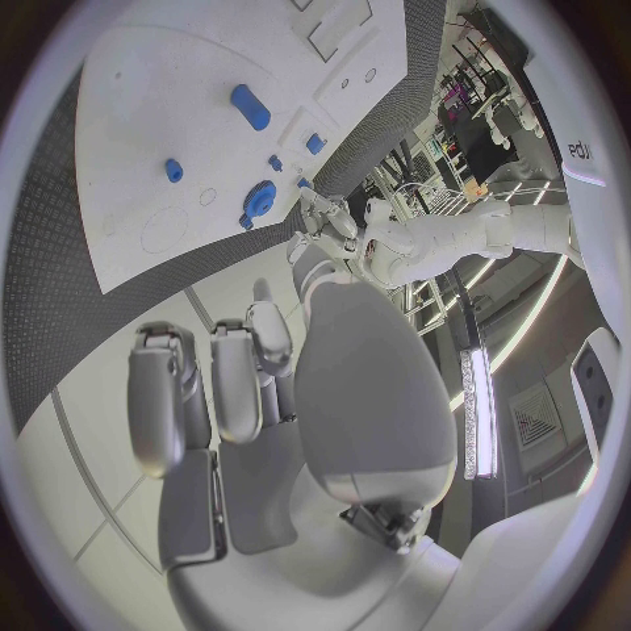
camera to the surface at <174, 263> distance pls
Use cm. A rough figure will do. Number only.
23
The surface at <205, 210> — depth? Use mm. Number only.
200
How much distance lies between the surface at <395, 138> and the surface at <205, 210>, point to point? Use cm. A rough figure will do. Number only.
59
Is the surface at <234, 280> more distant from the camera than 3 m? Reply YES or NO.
NO
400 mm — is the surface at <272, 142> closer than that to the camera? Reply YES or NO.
YES
